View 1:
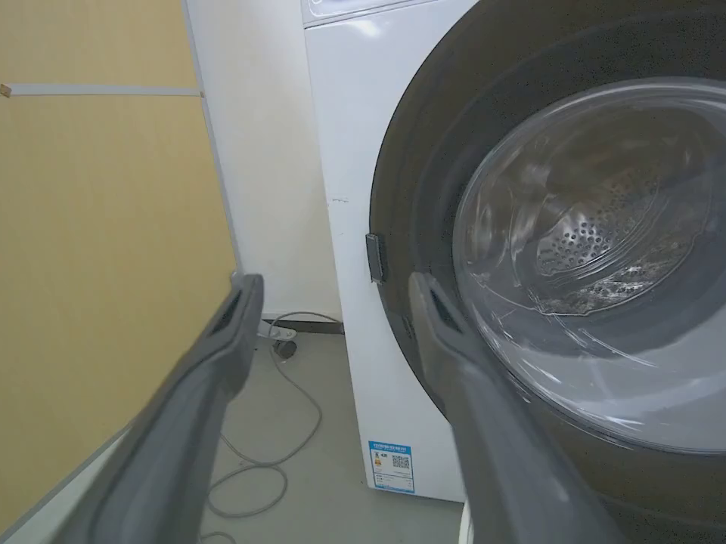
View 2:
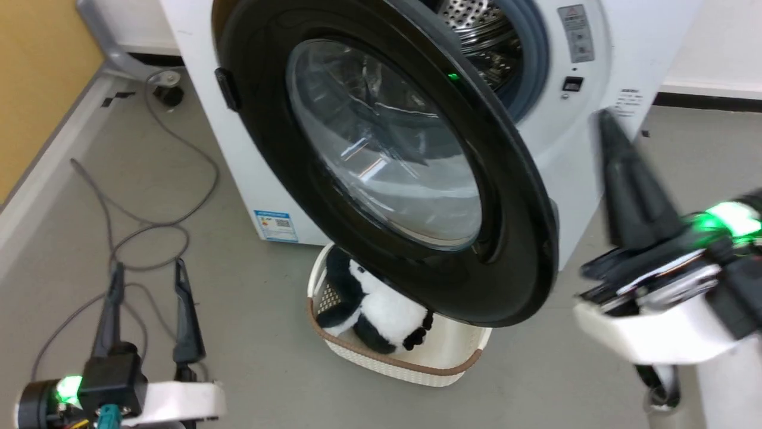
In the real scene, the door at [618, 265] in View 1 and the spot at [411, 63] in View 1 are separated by 334mm, point to point.
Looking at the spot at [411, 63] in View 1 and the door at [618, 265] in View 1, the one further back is the door at [618, 265] in View 1.
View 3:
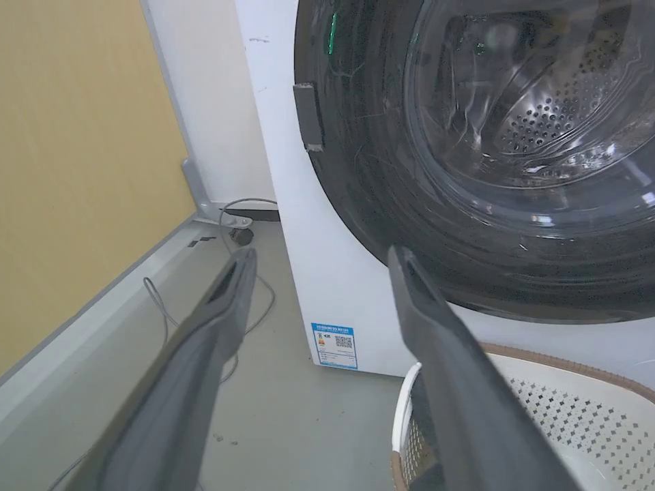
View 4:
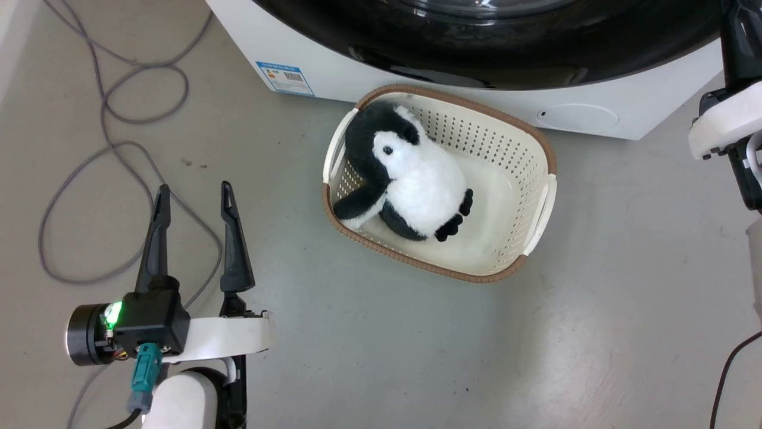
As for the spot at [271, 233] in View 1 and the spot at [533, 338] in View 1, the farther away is the spot at [271, 233] in View 1.
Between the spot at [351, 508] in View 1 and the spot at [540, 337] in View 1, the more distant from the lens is the spot at [351, 508] in View 1.
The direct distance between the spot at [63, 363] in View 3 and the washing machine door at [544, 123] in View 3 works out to 984mm.
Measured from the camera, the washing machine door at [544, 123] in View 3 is 329mm away.
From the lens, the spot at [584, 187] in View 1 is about 421mm away.
